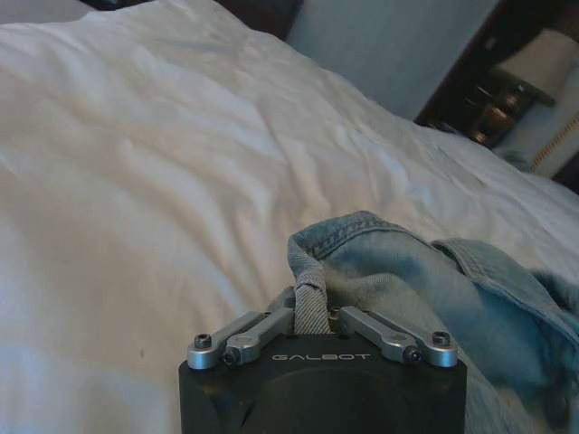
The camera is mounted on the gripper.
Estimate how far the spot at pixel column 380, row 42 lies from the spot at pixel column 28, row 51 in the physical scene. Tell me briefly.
That's roughly 346.2 cm.
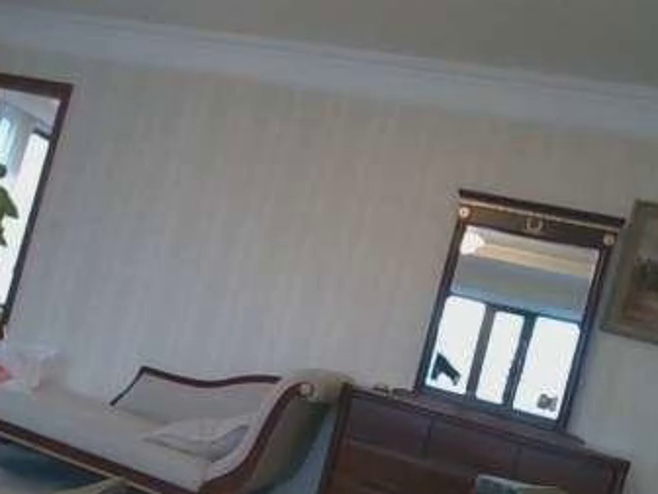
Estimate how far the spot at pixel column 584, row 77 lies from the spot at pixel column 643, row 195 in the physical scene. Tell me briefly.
That's roughly 61.4 cm.
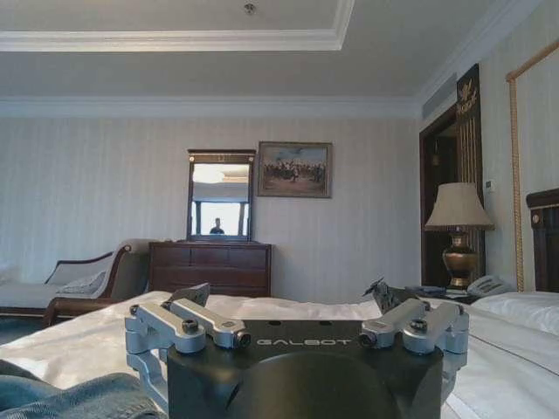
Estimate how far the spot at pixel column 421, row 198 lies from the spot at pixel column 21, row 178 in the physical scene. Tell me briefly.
That's roughly 450.5 cm.
